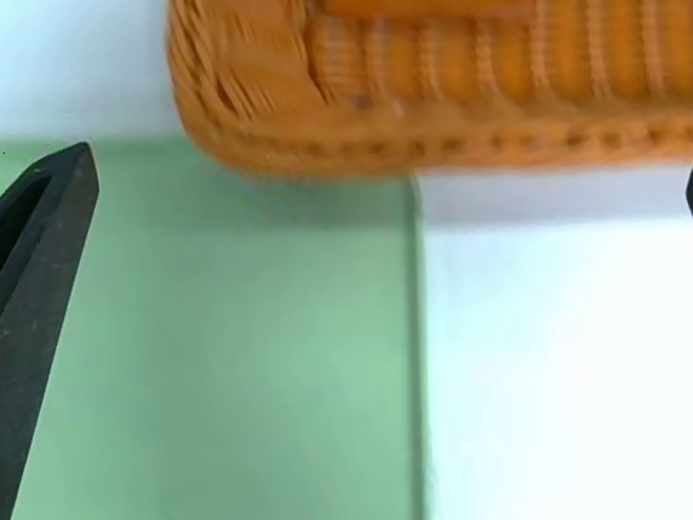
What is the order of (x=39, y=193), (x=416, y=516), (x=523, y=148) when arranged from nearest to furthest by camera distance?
(x=39, y=193), (x=523, y=148), (x=416, y=516)

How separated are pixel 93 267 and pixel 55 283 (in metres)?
0.26

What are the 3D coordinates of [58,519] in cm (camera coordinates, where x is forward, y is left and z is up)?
(33.6, 12.2, -10.9)

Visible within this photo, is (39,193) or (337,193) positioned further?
(337,193)

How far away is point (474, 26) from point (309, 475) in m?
0.20

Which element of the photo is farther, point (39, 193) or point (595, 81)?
point (595, 81)

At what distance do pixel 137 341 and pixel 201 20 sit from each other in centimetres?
14.8

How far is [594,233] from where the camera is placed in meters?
0.35

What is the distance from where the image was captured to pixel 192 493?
0.34 meters

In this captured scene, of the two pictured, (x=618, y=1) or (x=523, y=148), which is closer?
(x=523, y=148)

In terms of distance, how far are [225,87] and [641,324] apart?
0.651 feet

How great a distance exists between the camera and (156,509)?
0.33 metres

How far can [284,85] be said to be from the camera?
32.0 centimetres

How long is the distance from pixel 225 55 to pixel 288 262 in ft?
0.34

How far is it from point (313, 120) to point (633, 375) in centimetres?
17.1

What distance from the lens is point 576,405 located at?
333 mm

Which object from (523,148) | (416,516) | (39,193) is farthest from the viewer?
(416,516)

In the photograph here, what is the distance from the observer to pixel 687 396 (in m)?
0.33

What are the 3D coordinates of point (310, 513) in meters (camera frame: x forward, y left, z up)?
(0.331, 0.015, -0.104)

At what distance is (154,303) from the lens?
0.35 m

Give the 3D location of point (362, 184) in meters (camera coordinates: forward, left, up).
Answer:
(0.354, -0.007, 0.034)

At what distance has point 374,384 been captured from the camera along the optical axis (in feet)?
1.11

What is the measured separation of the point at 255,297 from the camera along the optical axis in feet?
1.14
